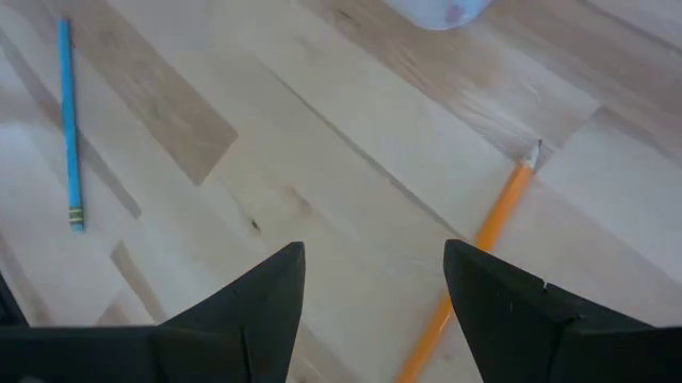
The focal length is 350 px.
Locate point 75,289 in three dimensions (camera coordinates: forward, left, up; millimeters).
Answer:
(259, 201, -73)

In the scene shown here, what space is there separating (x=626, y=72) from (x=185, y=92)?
252 millimetres

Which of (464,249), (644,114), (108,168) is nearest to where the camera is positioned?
(464,249)

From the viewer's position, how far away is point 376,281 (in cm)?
18.5

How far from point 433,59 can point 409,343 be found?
0.489ft

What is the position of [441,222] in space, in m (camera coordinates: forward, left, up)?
(0.176, -0.050, -0.015)

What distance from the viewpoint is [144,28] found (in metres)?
0.259

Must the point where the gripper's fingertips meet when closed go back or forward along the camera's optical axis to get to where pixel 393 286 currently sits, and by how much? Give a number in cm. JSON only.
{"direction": "forward", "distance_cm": 7.2}

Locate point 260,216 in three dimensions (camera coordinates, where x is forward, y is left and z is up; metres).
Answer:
(0.211, 0.050, -0.014)

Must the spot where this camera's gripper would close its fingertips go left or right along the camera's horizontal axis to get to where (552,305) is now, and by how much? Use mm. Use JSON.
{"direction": "right", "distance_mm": 29}

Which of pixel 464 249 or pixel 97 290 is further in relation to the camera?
pixel 97 290

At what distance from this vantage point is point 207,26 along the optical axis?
23.9 centimetres

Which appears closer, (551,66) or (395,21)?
(551,66)

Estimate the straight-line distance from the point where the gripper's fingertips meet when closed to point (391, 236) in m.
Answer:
0.077

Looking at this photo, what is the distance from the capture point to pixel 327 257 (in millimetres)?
195

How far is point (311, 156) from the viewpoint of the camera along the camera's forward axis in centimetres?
20.4

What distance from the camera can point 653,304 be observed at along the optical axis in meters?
0.145

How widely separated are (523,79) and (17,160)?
1.282 feet

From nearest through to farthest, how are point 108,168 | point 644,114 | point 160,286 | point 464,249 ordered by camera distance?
1. point 464,249
2. point 644,114
3. point 160,286
4. point 108,168

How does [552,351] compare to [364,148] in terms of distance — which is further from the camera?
[364,148]

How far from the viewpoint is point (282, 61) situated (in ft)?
0.709

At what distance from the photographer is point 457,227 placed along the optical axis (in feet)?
0.569

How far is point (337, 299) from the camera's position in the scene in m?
0.191

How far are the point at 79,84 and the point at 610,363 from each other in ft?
1.175

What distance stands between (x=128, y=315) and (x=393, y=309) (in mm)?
187

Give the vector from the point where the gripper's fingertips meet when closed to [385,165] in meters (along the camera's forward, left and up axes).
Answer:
(0.079, -0.013, 0.034)

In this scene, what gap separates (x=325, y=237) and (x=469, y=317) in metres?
0.115
